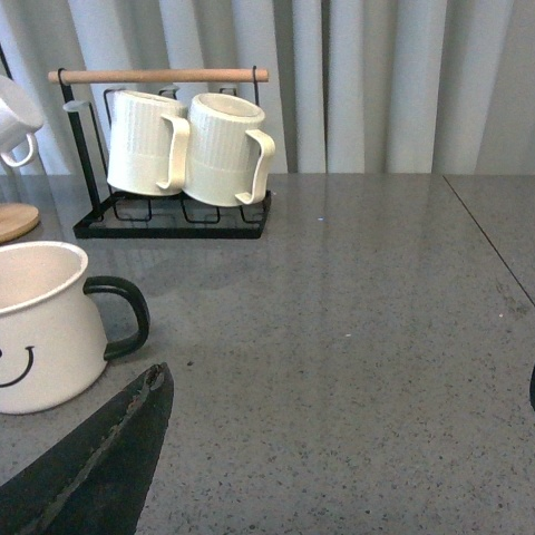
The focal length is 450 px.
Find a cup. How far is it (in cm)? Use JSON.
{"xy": [26, 337], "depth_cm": 26.1}
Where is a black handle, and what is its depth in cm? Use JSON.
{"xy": [95, 284], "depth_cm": 29.0}
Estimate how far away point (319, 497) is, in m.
0.24
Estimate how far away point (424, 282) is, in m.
0.43
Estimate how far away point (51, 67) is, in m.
0.67
